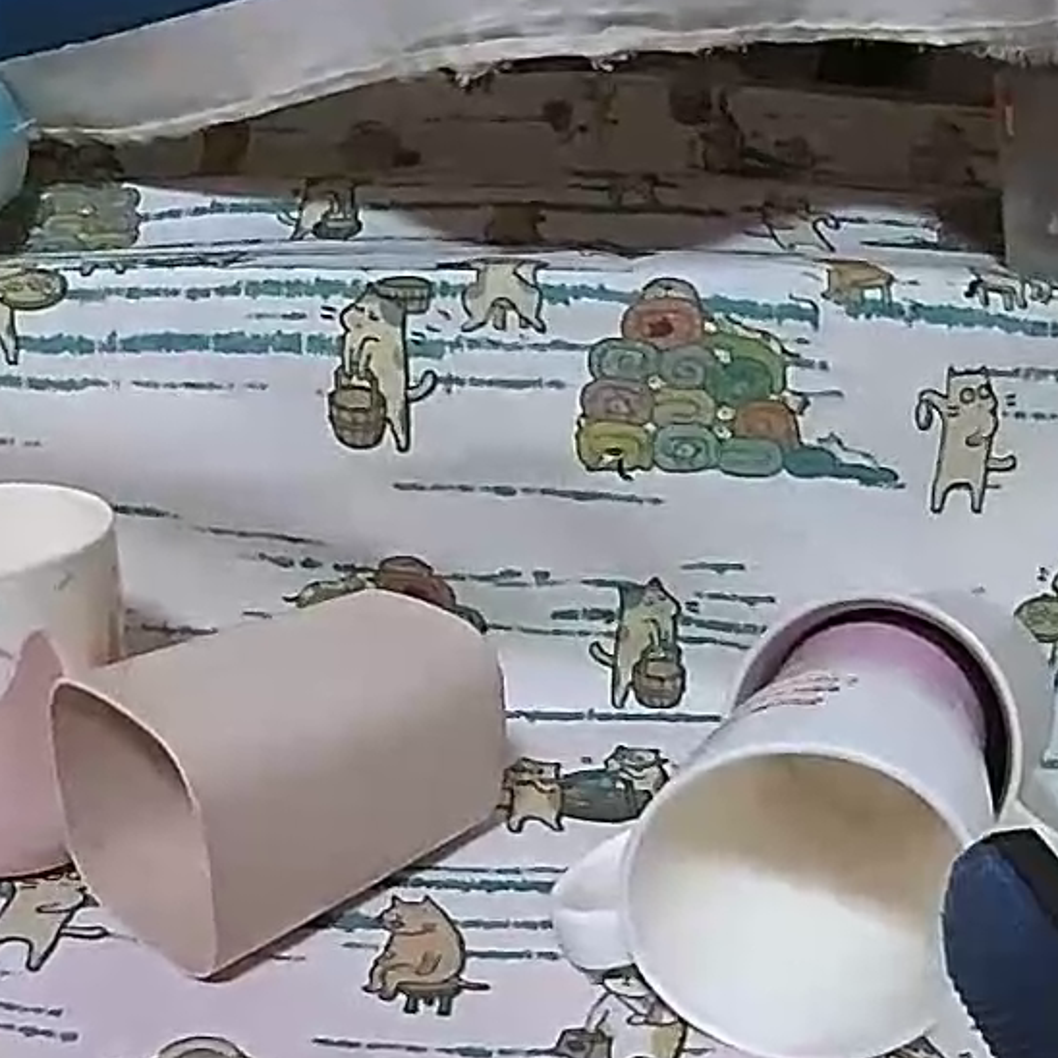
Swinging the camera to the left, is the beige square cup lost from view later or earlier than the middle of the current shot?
later
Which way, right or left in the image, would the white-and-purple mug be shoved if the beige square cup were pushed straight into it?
right
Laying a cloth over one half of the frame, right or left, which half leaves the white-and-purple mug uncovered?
left
